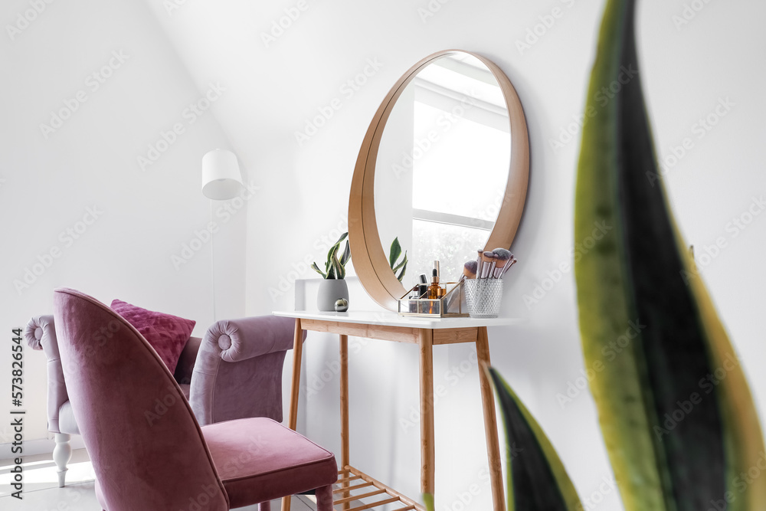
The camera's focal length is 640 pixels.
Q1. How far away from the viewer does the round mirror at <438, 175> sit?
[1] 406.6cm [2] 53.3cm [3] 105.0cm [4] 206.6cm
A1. 4

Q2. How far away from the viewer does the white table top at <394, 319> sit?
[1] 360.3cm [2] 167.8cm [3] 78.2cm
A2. 2

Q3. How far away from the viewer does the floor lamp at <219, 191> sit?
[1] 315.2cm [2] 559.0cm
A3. 1

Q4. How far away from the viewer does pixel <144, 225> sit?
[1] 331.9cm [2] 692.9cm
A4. 1

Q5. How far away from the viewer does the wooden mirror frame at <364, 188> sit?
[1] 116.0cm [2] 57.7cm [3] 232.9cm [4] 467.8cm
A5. 3

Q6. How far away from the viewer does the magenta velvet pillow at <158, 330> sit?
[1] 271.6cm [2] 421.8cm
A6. 1

